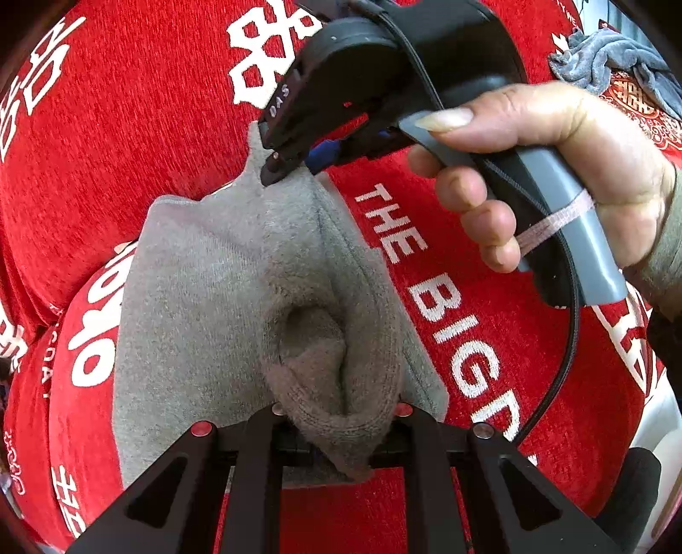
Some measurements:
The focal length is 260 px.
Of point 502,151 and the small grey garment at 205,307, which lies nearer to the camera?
point 502,151
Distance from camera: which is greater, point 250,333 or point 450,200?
point 250,333
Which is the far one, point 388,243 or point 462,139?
point 388,243
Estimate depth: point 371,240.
8.3 in
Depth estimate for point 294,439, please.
2.9 in
